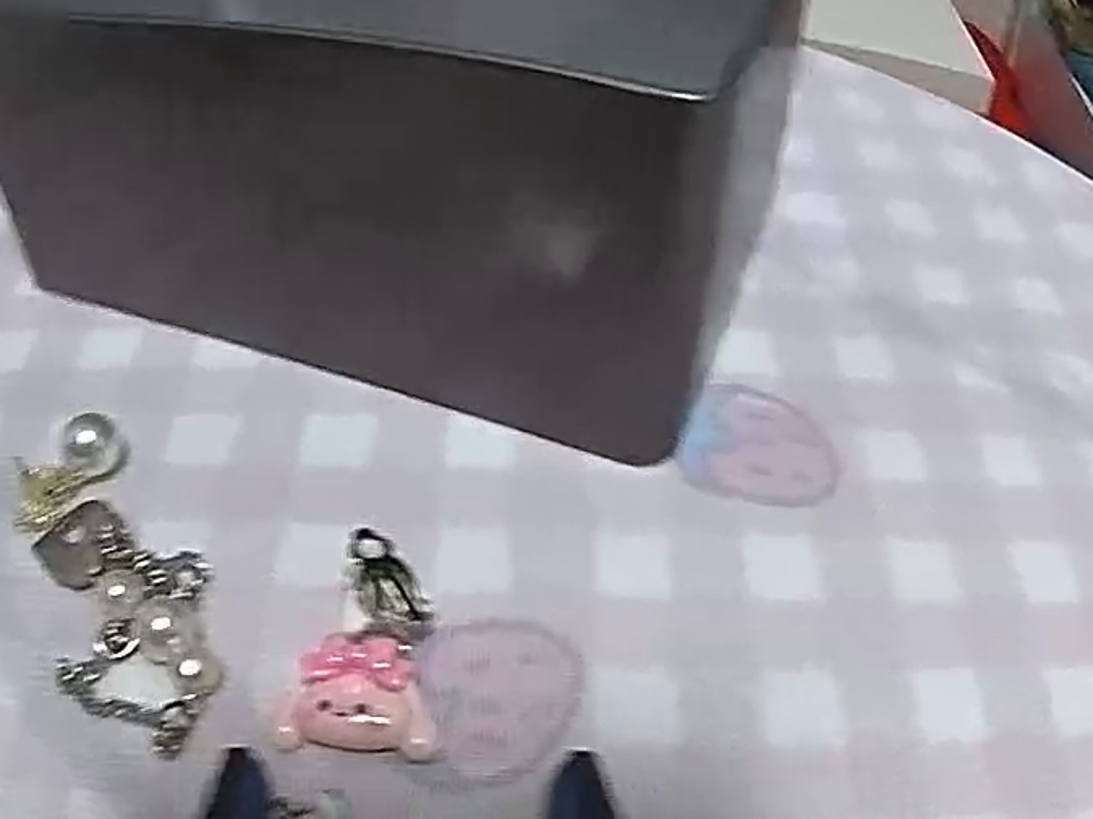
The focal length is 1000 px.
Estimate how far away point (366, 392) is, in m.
0.177
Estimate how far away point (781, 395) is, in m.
0.170
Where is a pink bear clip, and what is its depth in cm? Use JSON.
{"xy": [357, 701], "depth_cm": 13.6}
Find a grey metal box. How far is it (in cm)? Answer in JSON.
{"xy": [447, 130], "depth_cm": 12.7}
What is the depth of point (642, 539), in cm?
15.4
